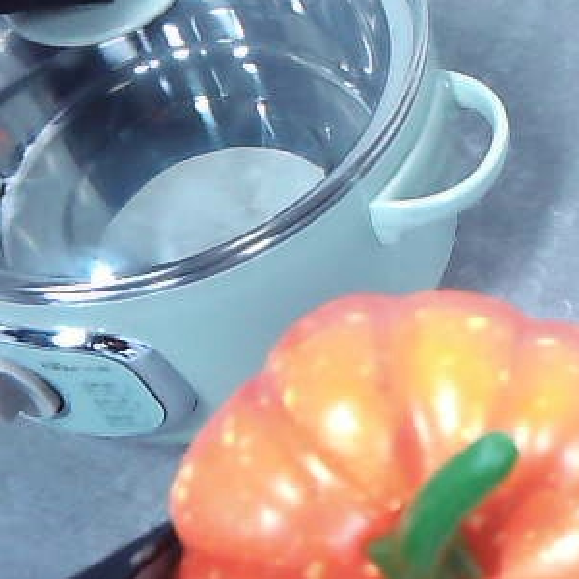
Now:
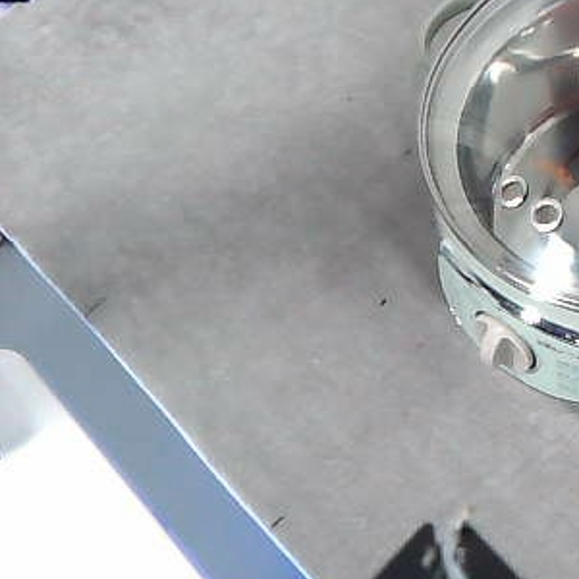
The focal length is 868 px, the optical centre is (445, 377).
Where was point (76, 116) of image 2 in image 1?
out of view
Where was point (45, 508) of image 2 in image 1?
out of view
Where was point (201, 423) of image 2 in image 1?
out of view
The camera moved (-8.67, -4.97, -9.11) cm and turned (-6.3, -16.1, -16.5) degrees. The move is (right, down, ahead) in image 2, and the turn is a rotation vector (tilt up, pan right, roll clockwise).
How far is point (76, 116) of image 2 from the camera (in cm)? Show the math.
Match in image 1: out of view, so can't triangulate
Depth ≈ 70.5 cm
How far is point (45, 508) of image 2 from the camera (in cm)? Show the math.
Match in image 1: out of view, so can't triangulate
Depth ≈ 55.1 cm
